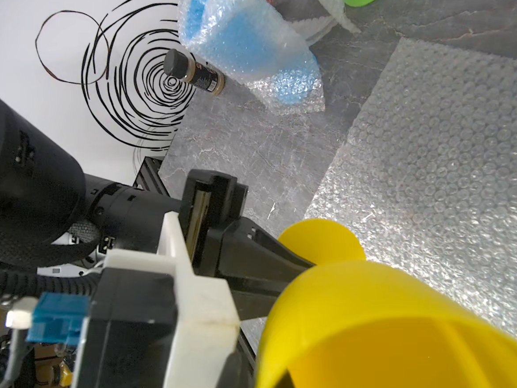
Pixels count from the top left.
Question: How far does the hand have to reach forward to get level with the bubble wrap @ column 233, row 29?
Answer: 10.7 inches.

Question: lateral/vertical alignment correction for the bubble wrap @ column 233, row 29
Answer: 0.9 inches to the left and 3.7 inches up.

